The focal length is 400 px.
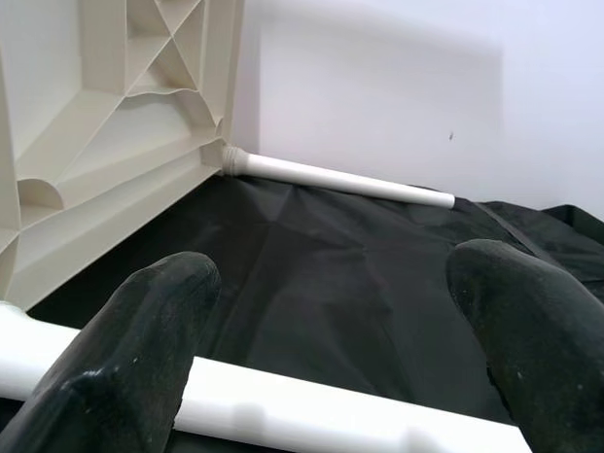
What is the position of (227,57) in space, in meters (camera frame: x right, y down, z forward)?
(-0.079, -0.177, 0.409)

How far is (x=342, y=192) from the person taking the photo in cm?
56.2

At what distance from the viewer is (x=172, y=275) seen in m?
0.08

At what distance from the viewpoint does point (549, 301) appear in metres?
0.07

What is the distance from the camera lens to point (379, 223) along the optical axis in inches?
19.60

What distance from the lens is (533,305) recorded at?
0.07m

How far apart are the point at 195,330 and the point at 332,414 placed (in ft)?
0.39

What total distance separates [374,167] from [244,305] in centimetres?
35.6

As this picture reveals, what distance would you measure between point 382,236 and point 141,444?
42.5 centimetres

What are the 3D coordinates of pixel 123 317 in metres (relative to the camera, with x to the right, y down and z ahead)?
(-0.031, 0.016, 0.067)

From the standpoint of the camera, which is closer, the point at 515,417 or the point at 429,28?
the point at 515,417

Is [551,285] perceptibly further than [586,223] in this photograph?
No

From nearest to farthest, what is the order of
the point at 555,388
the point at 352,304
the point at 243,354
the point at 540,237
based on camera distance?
the point at 555,388 < the point at 243,354 < the point at 352,304 < the point at 540,237

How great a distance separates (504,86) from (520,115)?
0.163 ft

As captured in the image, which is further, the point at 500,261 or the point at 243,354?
the point at 243,354

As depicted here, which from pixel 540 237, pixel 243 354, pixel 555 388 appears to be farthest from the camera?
pixel 540 237

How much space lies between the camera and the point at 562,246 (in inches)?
21.16

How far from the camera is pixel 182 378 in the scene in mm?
82

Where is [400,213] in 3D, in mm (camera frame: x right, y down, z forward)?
(133, -18, 535)

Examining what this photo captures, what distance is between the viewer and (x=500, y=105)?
553 millimetres

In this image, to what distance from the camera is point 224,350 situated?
258mm

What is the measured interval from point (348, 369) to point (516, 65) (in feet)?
1.62

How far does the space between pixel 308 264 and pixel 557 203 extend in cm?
43.8
